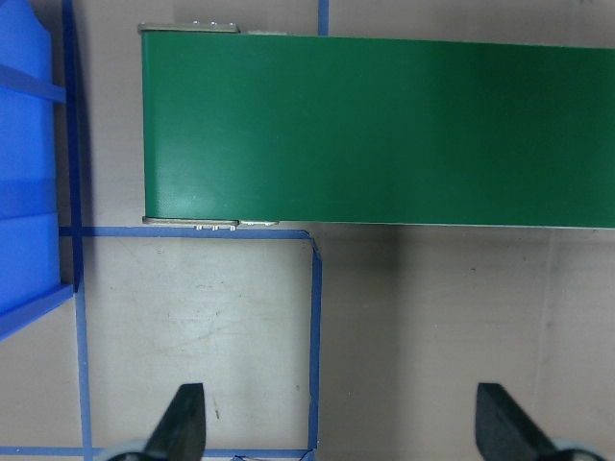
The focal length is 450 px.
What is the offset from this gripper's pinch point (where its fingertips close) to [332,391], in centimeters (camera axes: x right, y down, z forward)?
(1.2, 11.2, 31.3)

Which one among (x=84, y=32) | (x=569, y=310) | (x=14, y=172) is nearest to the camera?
(x=14, y=172)

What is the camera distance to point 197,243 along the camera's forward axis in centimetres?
44.8

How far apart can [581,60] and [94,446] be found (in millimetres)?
597

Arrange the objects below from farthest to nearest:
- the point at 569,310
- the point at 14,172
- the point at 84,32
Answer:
1. the point at 569,310
2. the point at 84,32
3. the point at 14,172

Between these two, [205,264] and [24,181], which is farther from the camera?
[205,264]

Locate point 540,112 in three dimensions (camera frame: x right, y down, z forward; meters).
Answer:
(0.193, -0.100, 0.372)

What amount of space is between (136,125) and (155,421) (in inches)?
12.10

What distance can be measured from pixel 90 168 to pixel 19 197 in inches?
3.00

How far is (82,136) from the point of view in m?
0.43

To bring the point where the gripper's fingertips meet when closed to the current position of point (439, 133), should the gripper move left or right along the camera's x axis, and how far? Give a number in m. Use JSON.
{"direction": "right", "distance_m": 0.096}

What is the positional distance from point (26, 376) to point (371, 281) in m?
0.37

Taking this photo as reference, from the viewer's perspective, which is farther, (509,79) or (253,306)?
(253,306)

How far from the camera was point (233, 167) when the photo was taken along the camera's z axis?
14.61 inches

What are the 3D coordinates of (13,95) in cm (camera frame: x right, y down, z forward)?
(-23.9, -11.1, 35.8)

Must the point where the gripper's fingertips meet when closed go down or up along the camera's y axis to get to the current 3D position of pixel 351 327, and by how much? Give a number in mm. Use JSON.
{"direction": "down", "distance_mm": 42}

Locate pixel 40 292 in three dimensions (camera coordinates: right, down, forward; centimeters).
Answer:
(-24.8, 5.5, 41.0)

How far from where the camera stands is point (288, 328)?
0.46 m

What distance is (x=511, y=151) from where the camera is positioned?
37.5cm

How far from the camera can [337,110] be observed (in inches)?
14.47

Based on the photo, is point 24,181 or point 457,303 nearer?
point 24,181

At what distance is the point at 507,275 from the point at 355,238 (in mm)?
164

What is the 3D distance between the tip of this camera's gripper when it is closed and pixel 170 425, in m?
0.07

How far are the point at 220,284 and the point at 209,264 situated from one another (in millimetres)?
24

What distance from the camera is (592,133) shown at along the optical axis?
37.5 cm

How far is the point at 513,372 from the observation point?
1.564 feet

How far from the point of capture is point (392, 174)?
0.38m
